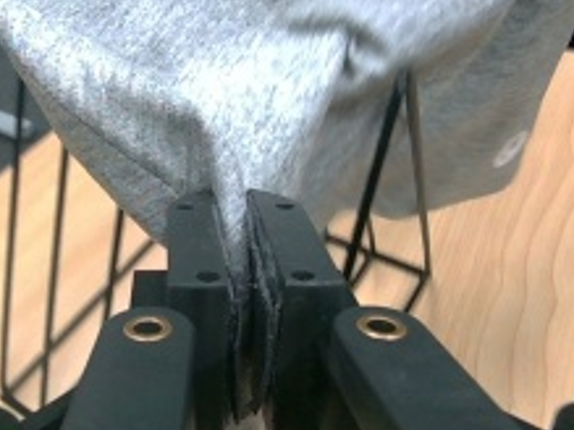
lens-to-pixel column 134, row 376 distance (inches): 2.5
lens-to-pixel column 166, row 389 distance (inches): 2.4
pixel column 184, row 98 distance from lens (inches): 5.2
depth at pixel column 51, row 156 (inches): 16.8
pixel column 247, row 255 to pixel column 184, row 98 dist (inches): 1.8
pixel column 454, row 386 distance from lens (inches): 2.6
distance from camera to pixel column 247, row 255 (inches): 4.2
